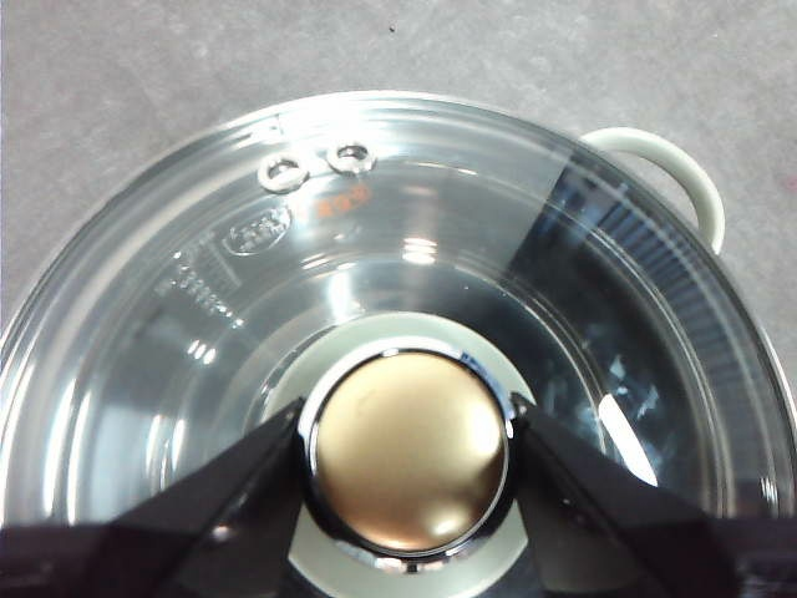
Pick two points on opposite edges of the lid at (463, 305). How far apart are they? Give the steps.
True span ~ 23.2 cm
Edges: (21, 311), (738, 302)
Span in pixels = sqrt((738 - 21)**2 + (311 - 302)**2) = 717 px
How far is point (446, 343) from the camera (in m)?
0.136
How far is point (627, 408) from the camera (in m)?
0.222
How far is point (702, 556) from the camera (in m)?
0.090
